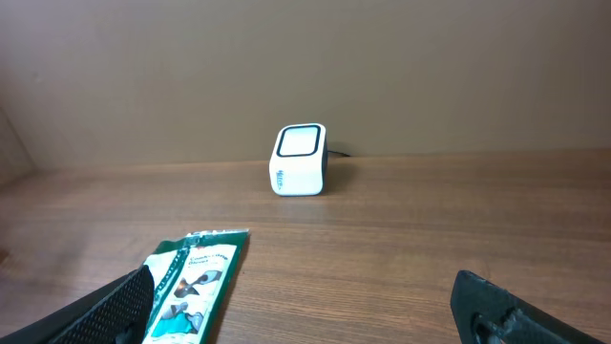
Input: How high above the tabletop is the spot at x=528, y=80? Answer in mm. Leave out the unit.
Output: 124
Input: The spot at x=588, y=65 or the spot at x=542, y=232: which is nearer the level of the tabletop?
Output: spot at x=542, y=232
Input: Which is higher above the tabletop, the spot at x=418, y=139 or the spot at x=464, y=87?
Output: spot at x=464, y=87
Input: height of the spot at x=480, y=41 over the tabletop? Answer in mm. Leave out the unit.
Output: 191
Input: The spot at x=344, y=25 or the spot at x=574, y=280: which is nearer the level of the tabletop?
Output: spot at x=574, y=280
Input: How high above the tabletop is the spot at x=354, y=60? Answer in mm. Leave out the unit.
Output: 186
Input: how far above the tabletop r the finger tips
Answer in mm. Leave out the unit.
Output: 185
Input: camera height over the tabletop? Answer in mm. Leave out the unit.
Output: 256
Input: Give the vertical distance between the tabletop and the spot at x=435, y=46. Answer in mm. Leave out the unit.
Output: 193
